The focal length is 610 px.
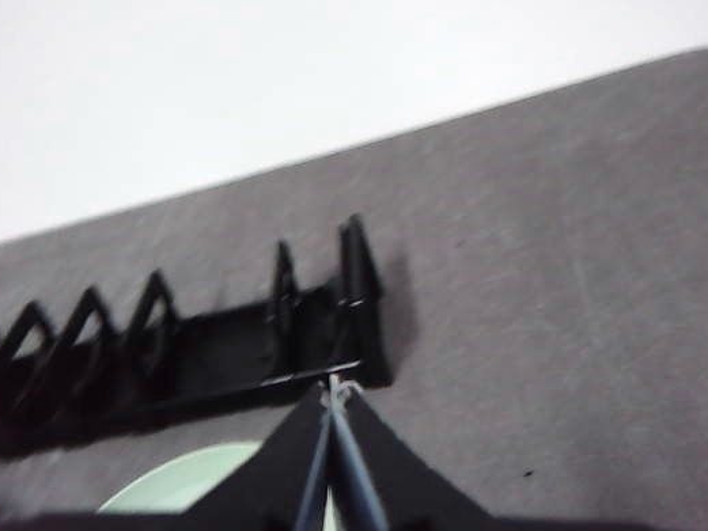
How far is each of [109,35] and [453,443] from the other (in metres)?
0.595

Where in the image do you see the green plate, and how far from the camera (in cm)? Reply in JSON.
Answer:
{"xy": [199, 477], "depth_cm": 38.9}

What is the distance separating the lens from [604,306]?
1.424 ft

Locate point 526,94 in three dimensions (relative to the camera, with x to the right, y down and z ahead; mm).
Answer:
(208, -207, 752)

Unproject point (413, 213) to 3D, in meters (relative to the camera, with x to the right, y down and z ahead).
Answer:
(0.059, -0.051, 0.609)

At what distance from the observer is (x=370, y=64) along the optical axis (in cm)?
72.5

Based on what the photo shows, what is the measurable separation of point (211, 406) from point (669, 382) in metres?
0.304

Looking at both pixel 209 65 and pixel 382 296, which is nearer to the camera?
pixel 382 296

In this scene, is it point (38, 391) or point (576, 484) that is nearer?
point (576, 484)

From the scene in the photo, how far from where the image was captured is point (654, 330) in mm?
404

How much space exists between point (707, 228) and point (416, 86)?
381mm

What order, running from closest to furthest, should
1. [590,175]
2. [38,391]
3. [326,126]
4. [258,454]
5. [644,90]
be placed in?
[258,454] < [38,391] < [590,175] < [644,90] < [326,126]

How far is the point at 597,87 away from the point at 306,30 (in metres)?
0.341

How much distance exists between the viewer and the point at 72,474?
442mm

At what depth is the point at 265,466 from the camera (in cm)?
9.1

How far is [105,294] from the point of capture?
0.646 metres

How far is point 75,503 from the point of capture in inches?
16.50

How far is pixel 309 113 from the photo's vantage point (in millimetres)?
756
